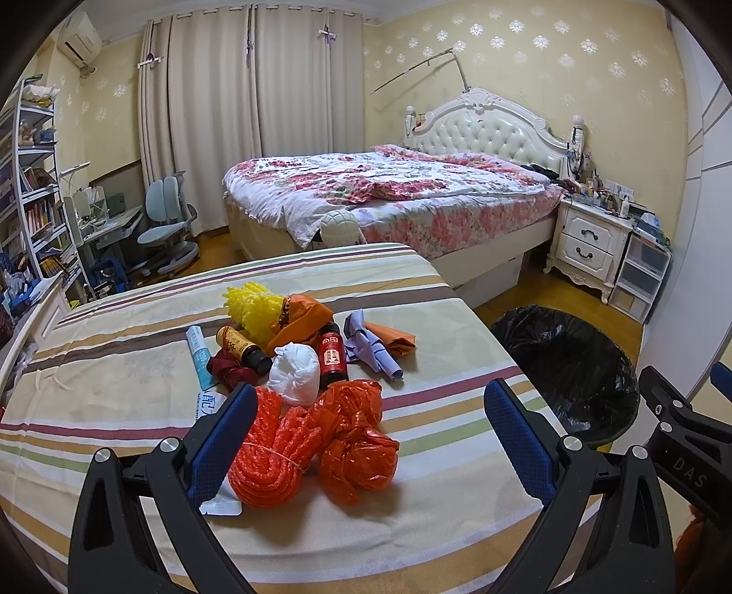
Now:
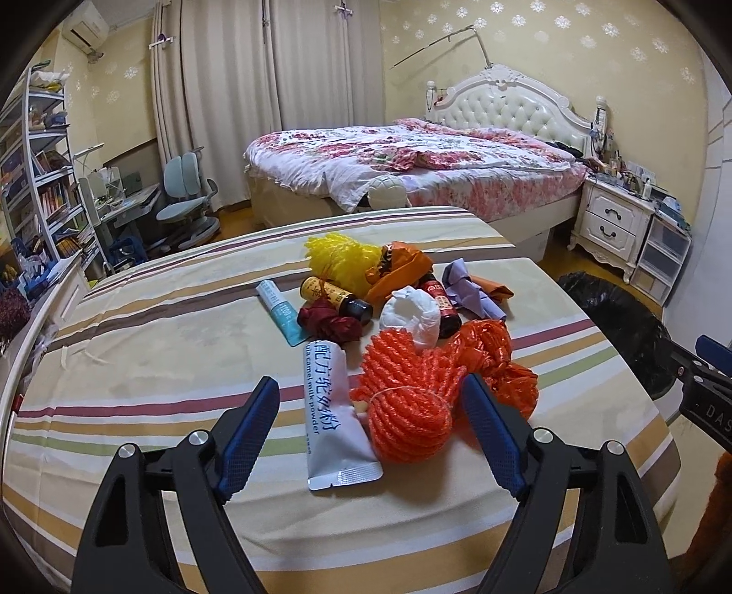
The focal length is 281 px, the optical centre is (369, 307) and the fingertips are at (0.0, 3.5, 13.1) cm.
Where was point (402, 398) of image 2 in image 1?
[242, 453]
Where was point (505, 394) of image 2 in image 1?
[354, 460]
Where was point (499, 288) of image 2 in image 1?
[398, 340]
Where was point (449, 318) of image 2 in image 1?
[334, 373]
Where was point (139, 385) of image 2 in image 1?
[91, 412]
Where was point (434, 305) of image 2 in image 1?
[312, 362]
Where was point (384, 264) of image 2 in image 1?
[284, 316]
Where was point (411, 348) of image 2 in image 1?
[269, 407]
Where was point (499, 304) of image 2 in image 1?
[398, 356]
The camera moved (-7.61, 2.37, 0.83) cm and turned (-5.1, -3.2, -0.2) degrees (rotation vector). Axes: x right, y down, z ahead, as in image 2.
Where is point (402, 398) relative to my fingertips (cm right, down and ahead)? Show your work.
Same point in image 1: (242, 453)
Lens distortion: too large to triangulate
Depth by eye ≈ 12.8 cm
Right of the camera ≈ 1.5 cm
Down from the camera ≈ 4.3 cm
From the fingertips = (right, down, depth) - fingertips = (1.5, 4.3, 12.8) - (0.0, 3.5, 13.1) = (1.5, 0.8, -0.3) cm
Would the fingertips close on that exact spot? yes
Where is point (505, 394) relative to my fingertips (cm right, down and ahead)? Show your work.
Same point in image 1: (354, 460)
Lens distortion: too large to triangulate
Depth by eye ≈ 13.7 cm
Right of the camera ≈ 7.5 cm
Down from the camera ≈ 4.8 cm
From the fingertips = (right, down, depth) - fingertips = (7.5, 4.8, 13.7) - (0.0, 3.5, 13.1) = (7.5, 1.3, 0.6) cm
Would the fingertips close on that exact spot? no
